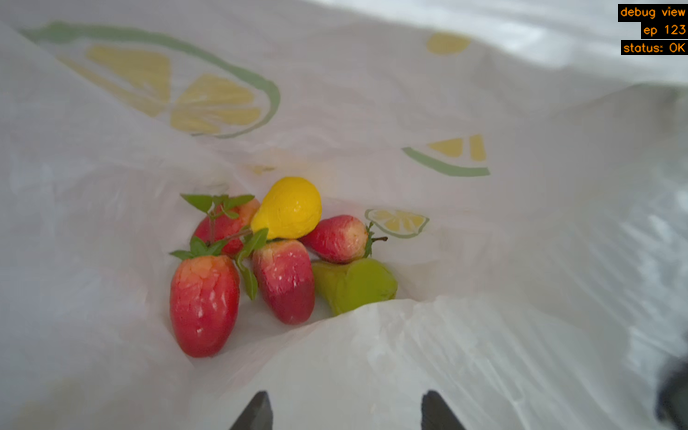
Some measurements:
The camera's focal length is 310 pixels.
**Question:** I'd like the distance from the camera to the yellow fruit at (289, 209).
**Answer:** I'd say 28.0 centimeters.

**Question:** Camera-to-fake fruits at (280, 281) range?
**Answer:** The camera is 27.4 centimeters from the fake fruits at (280, 281).

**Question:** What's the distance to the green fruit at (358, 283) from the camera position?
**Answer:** Around 28.2 centimeters.

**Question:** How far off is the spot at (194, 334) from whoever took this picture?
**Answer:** I'd estimate 23.1 centimeters.

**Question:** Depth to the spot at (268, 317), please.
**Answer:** The depth is 27.8 centimeters.

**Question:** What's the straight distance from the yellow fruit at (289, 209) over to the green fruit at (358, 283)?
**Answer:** They're about 8.9 centimeters apart.

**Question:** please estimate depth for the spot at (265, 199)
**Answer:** The spot at (265, 199) sits about 29.3 centimeters away.

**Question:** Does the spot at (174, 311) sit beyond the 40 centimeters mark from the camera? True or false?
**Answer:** false

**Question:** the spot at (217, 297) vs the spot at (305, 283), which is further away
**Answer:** The spot at (305, 283) is further.

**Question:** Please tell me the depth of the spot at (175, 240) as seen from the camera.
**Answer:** 28.9 centimeters.

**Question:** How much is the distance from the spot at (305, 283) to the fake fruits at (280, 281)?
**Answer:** That's roughly 2.4 centimeters.

